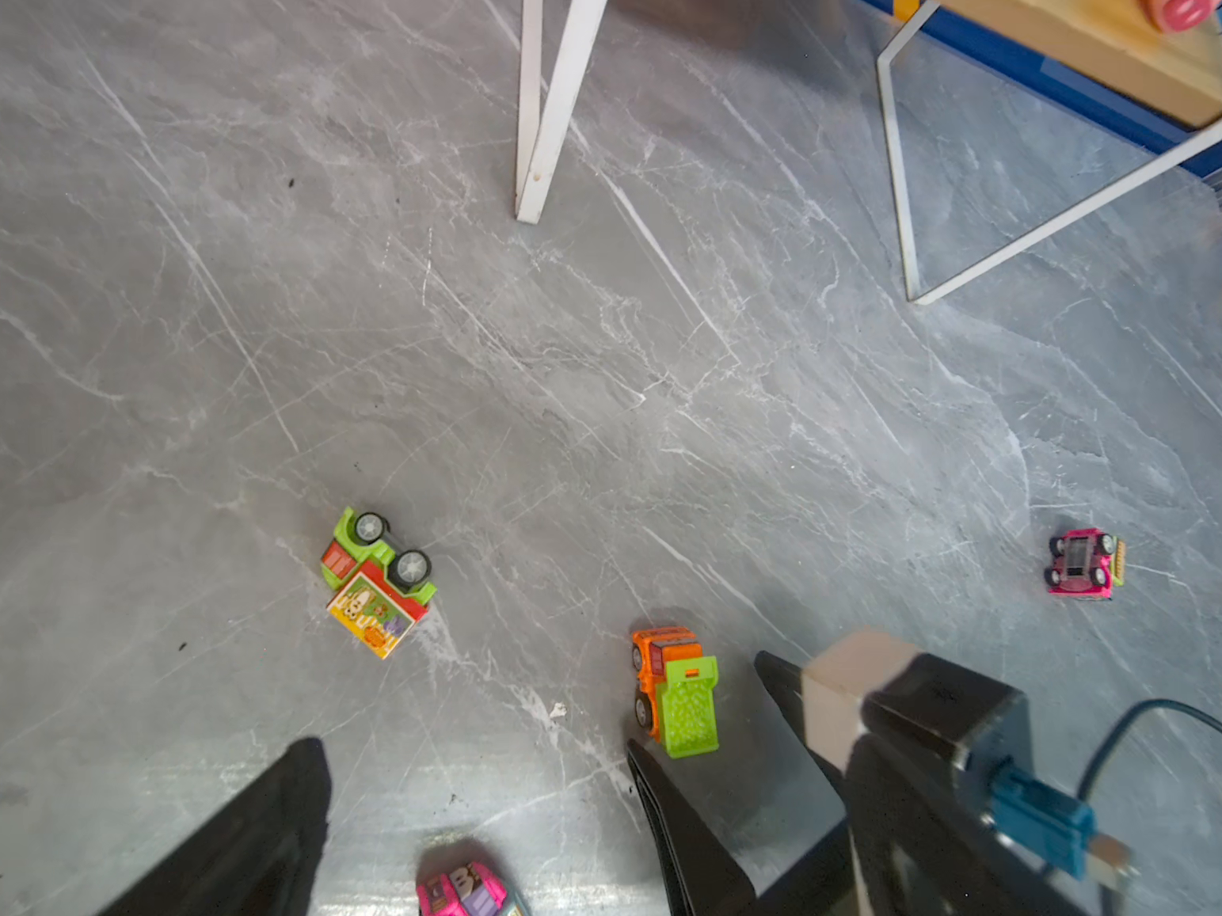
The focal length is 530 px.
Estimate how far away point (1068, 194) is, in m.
0.48
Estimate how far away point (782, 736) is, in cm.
27.6
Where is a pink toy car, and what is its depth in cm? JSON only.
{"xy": [1088, 553], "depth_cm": 35.1}
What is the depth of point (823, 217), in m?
0.37
